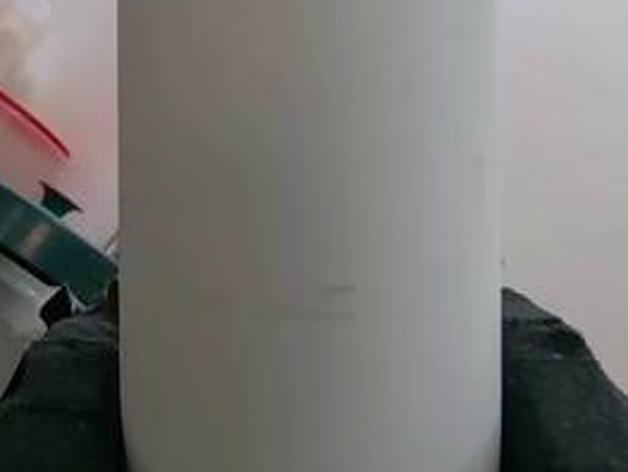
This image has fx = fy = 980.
[request] How far is pixel column 376, row 70 from me, looking through this camera?
[reply] approximately 6.2 centimeters
[request] Does pixel column 182, row 244 lie beyond 9 centimeters of the camera?
[reply] no
[request] How far does pixel column 254, row 210 sit from pixel column 149, row 408?
[reply] approximately 1.6 centimeters
[request] What's the z-distance of pixel column 149, row 408 from the camera?
[reply] approximately 6.5 centimeters
[request] what depth is pixel column 340, row 275 at
[reply] approximately 6.2 centimeters
[request] please estimate depth for pixel column 254, row 210
[reply] approximately 6.2 centimeters
